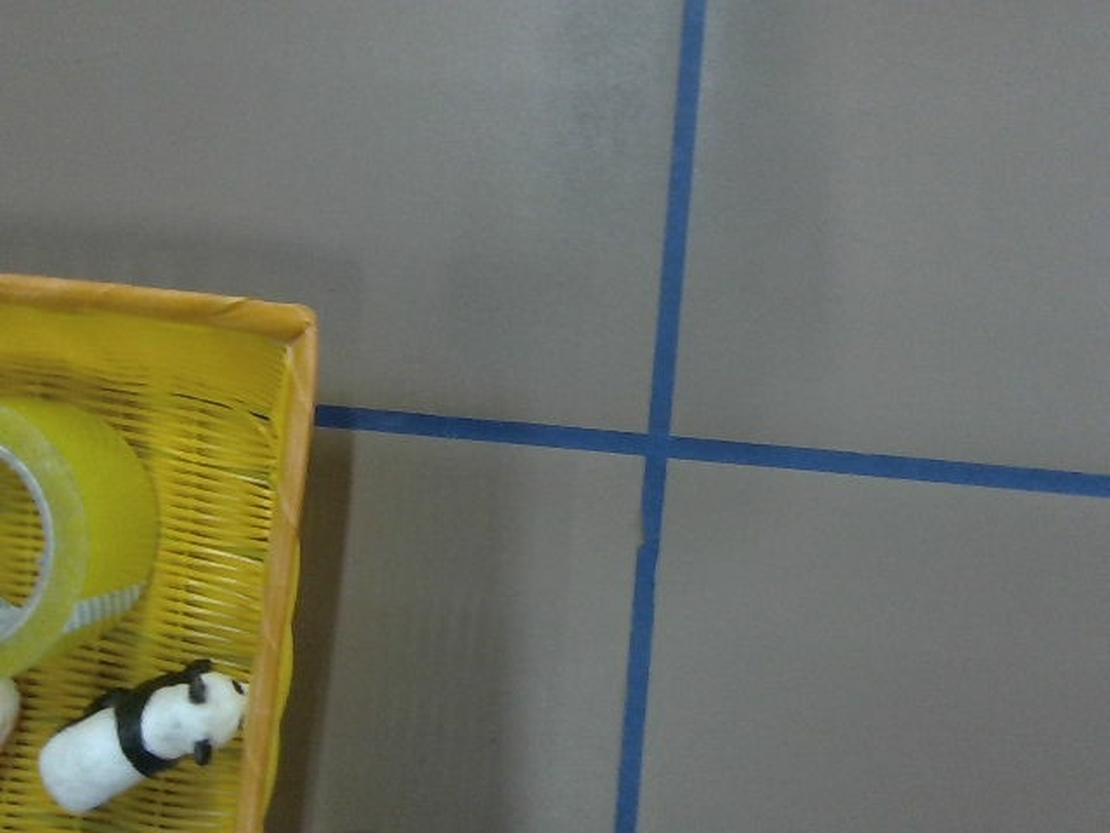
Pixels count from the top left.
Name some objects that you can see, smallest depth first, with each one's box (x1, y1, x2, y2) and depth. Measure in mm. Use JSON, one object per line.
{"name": "panda figurine", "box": [40, 659, 248, 814], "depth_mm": 312}
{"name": "yellow tape roll", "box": [0, 397, 158, 677], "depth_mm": 314}
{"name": "yellow basket", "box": [0, 276, 317, 833], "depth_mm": 355}

